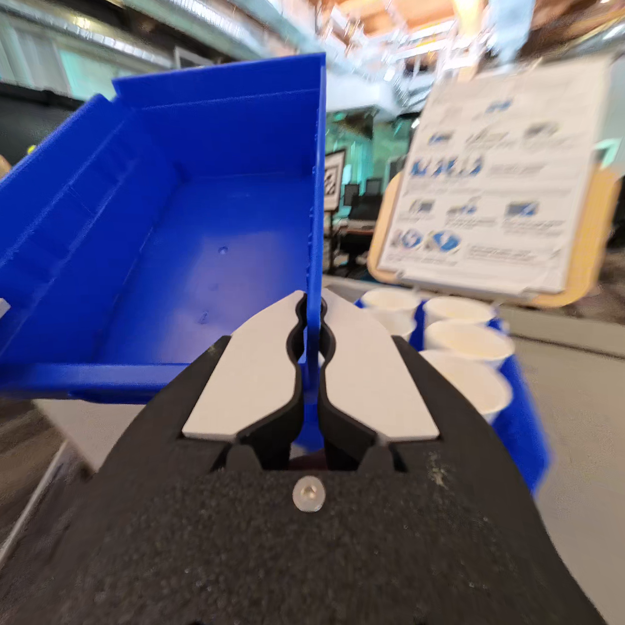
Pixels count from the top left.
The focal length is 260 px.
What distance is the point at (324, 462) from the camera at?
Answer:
10.7 in
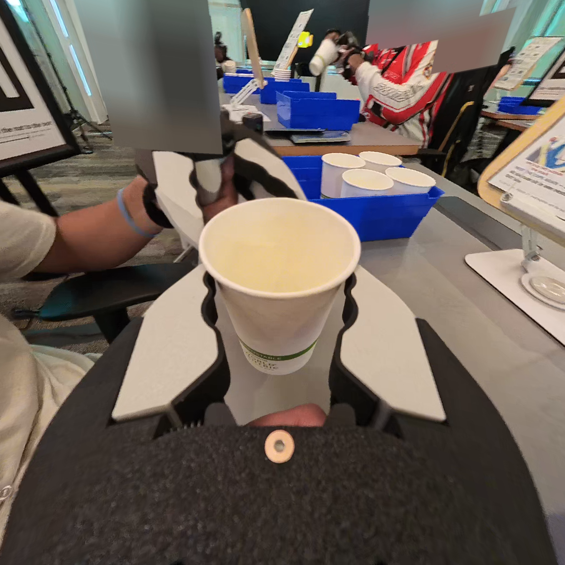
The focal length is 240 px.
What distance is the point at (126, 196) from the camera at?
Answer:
12.4 in
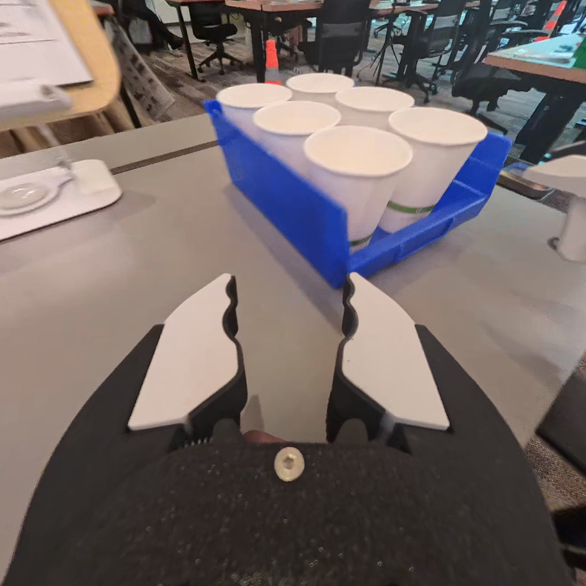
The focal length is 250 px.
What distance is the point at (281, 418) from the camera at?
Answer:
7.2 in
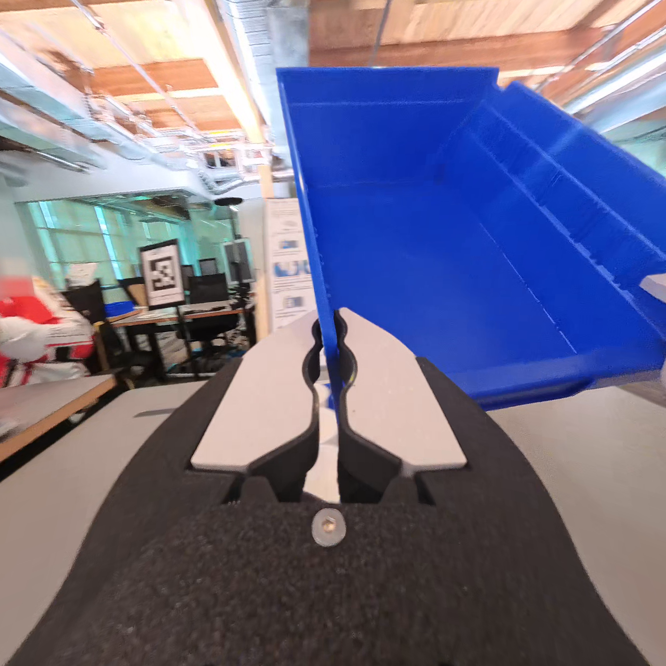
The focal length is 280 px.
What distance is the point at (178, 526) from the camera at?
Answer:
2.0 in
